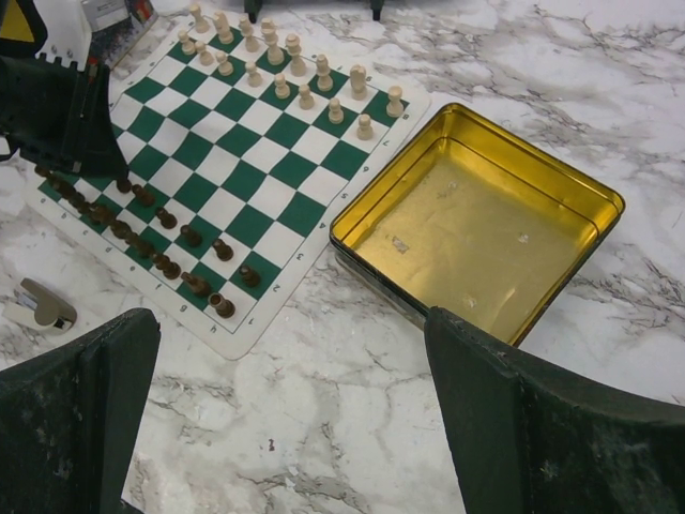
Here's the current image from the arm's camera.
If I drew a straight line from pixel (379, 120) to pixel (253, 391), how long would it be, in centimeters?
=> 29.6
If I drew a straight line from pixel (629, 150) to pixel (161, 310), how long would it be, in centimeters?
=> 46.3
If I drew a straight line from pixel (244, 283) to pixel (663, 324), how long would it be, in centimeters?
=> 34.9
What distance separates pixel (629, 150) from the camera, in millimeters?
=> 450
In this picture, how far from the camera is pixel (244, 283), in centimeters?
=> 42.7
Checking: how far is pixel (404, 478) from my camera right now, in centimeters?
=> 35.7
